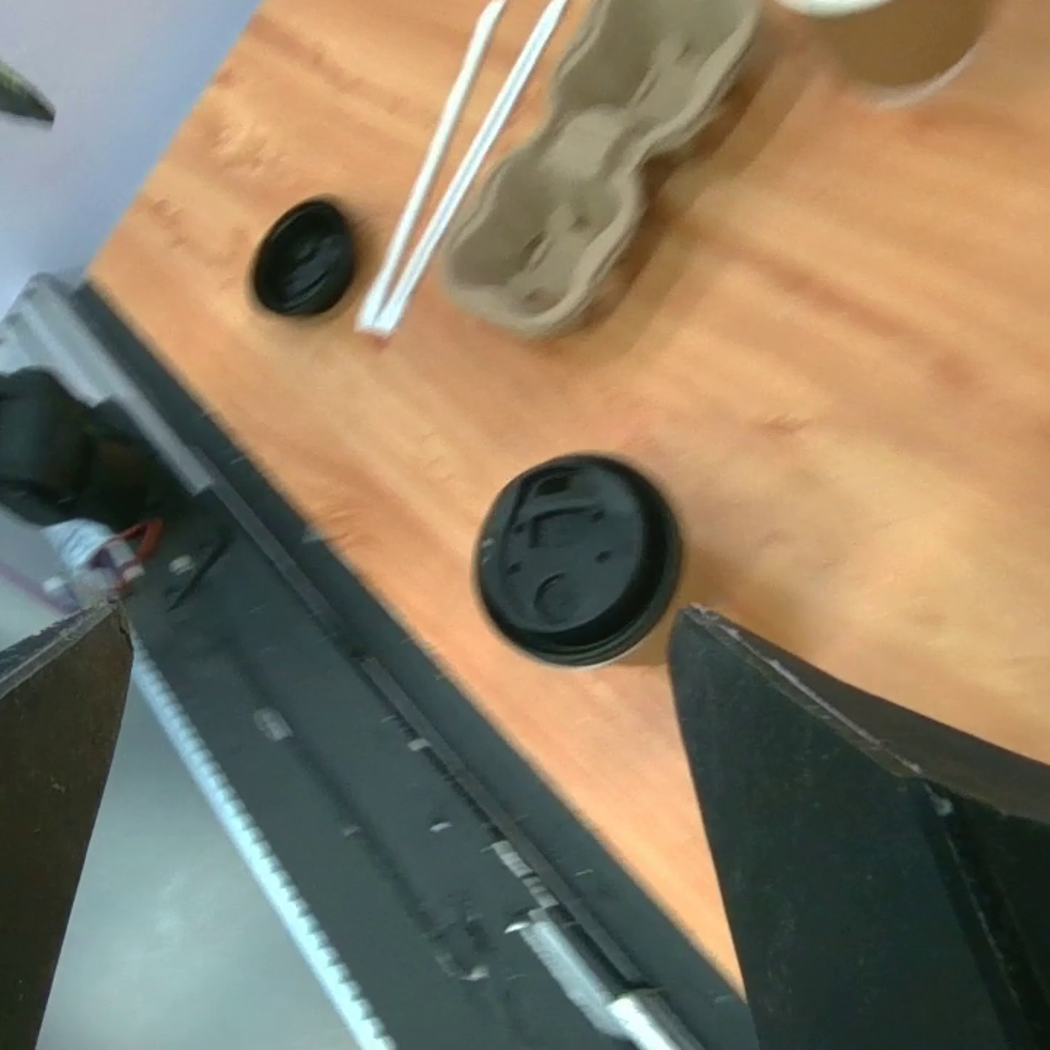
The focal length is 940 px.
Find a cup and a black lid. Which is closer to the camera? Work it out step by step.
Cup: pixel (901, 41), depth ≈ 40.7 cm
Black lid: pixel (578, 544), depth ≈ 36.8 cm
Compare the depths: 36.8 < 40.7
Closer to the camera: black lid
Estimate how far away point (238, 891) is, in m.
0.555
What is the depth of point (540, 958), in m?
0.444
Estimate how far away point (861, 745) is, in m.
0.088
